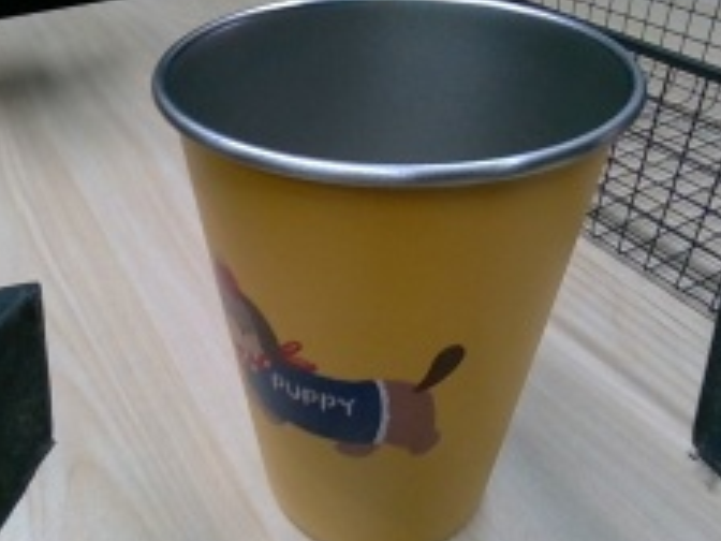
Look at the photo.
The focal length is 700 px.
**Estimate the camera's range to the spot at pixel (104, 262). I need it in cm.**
26.3 cm

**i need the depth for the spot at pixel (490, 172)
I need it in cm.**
9.6 cm

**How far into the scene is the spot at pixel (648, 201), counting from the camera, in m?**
0.304 m

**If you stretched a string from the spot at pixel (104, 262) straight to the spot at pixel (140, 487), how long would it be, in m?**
0.108 m

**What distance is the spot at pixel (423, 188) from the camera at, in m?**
0.096 m

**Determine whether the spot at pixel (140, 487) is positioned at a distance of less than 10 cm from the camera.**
no

